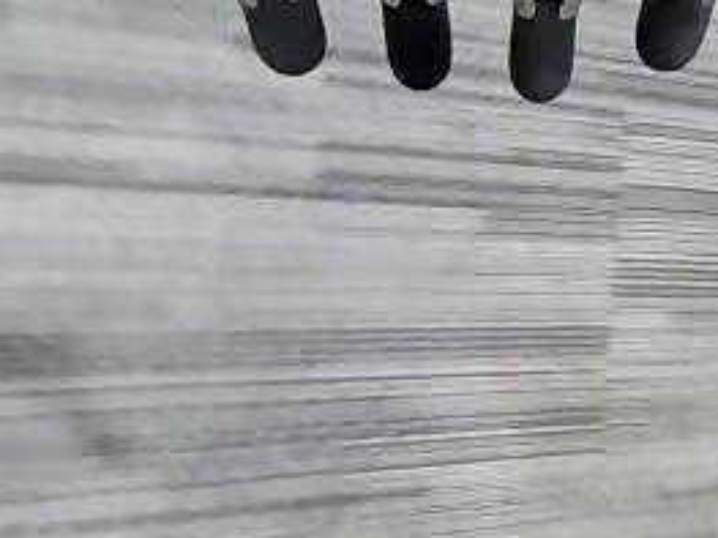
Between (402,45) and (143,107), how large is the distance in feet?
1.584

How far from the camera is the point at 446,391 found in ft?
2.328

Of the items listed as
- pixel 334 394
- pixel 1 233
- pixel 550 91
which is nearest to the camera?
pixel 550 91

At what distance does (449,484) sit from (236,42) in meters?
0.389

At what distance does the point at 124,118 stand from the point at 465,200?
0.255m

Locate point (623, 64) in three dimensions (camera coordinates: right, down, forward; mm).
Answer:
(229, -179, 711)

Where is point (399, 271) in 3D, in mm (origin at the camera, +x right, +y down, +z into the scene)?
(34, 2, 688)

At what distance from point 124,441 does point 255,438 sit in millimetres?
89

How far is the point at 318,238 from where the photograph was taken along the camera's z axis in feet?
2.195

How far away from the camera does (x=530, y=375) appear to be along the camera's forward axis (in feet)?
2.384

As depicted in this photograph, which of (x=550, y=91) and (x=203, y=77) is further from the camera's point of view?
(x=203, y=77)

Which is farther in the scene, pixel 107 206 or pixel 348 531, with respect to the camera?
pixel 348 531

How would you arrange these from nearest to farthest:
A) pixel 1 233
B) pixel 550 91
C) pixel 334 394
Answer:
pixel 550 91 → pixel 1 233 → pixel 334 394

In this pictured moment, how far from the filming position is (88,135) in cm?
62.7

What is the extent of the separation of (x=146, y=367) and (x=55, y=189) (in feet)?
0.446

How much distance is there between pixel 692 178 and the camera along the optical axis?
0.740 metres

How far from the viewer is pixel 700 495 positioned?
784 mm

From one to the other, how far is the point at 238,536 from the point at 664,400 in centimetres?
38.9

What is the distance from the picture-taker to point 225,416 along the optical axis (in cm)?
67.1

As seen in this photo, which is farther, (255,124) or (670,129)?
(670,129)

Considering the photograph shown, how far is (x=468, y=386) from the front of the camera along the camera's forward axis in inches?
28.10

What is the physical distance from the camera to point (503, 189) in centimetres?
69.9

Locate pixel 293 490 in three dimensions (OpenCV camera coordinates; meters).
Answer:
(-0.048, 0.173, 0.689)
